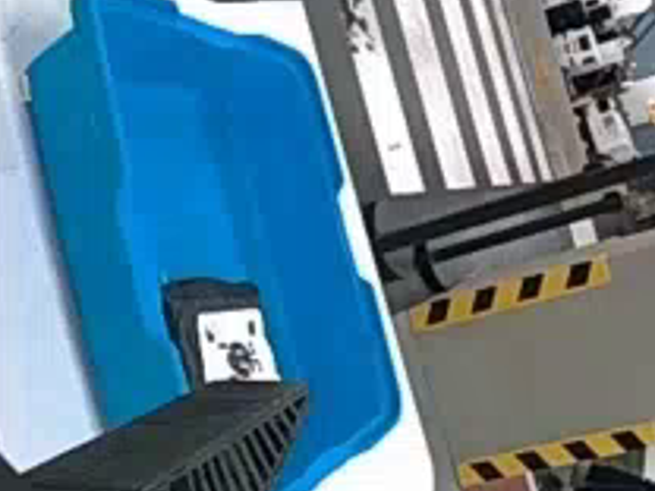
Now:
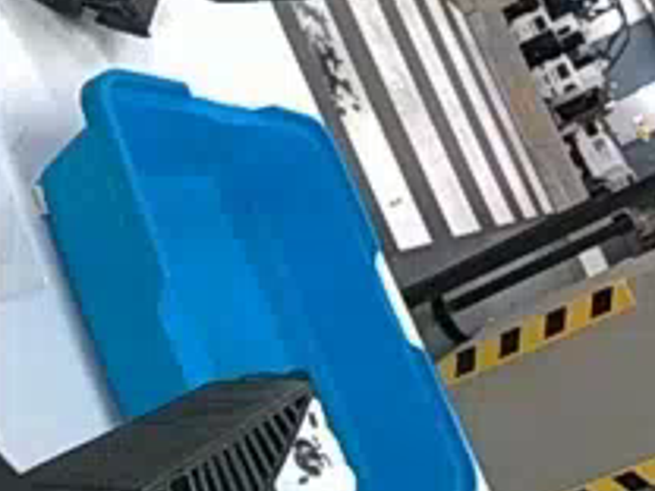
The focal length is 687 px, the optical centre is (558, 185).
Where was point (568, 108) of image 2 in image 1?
[584, 80]
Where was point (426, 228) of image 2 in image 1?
[421, 176]
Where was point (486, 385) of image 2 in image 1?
[454, 337]
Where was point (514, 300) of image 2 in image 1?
[498, 259]
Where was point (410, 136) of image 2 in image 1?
[420, 85]
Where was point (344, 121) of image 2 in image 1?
[356, 59]
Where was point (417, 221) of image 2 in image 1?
[413, 169]
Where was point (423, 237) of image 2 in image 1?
[416, 185]
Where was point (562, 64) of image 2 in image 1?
[584, 36]
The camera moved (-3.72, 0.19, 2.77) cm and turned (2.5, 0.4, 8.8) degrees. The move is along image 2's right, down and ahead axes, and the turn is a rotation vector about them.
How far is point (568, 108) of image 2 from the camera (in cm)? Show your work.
In image 1: (584, 80)
Lens distortion: small
Without the rotation = (584, 80) rotated by (-2.5, -0.4, -8.8) degrees = (565, 108)
Shift in x = 565 - 568 = -3 px, too small to triangulate
Depth by eye ~ 1001.0 cm
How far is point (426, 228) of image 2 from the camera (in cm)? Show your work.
In image 1: (421, 176)
Lens distortion: small
Without the rotation = (421, 176) rotated by (-2.5, -0.4, -8.8) degrees = (418, 227)
Shift in x = 418 - 426 = -8 px, too small to triangulate
Depth by eye ~ 318.4 cm
